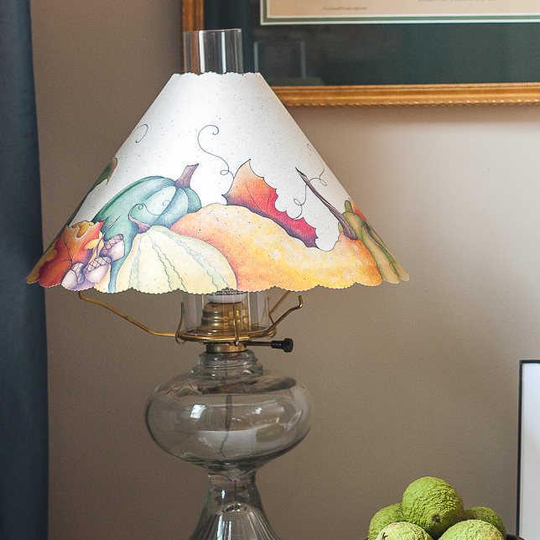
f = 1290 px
Prompt: From end to end, how long is the brass lamp hardware seen at column 217, row 324 in cm? Round it. Reply in plain English.
Response: At full length, the brass lamp hardware seen at column 217, row 324 measures close to 18 cm.

Prompt: Work out how far the brass lamp hardware seen at column 217, row 324 is from the camera's viewpoint. (in cm) Round it. Reply in plain English.
Response: The camera sees the brass lamp hardware seen at column 217, row 324 at a depth of 107 cm.

